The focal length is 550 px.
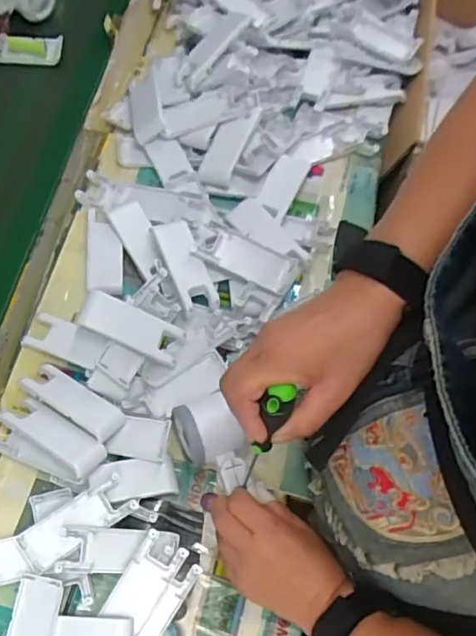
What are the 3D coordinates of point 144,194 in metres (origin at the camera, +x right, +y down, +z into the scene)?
(-0.107, -0.126, 0.634)

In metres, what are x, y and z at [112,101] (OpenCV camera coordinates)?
(-0.156, -0.246, 0.703)

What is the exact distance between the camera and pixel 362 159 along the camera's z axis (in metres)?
0.716

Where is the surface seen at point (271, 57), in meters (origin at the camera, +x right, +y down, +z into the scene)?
(0.030, -0.291, 0.734)

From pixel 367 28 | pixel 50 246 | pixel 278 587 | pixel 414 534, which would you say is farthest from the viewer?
pixel 367 28

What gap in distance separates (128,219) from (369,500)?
0.392 metres

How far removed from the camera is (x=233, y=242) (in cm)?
59.3

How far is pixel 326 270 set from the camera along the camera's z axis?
641mm

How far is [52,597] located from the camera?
41.0 cm

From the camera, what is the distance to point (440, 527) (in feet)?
1.089

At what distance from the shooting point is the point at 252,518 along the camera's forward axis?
1.351 ft

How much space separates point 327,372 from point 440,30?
0.945 m

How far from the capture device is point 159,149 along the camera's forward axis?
0.666 m

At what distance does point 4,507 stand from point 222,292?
31.4cm

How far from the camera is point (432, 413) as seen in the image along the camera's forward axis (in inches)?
13.32

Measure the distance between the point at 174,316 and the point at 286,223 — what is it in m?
0.172

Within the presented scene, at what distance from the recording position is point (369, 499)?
36.3 centimetres

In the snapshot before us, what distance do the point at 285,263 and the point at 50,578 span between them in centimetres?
38.2

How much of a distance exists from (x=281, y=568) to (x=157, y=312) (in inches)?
10.68

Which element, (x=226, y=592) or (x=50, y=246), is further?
(x=50, y=246)

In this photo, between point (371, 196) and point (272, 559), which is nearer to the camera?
point (272, 559)

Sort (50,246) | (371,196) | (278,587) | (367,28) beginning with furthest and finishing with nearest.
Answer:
(367,28) → (371,196) → (50,246) → (278,587)
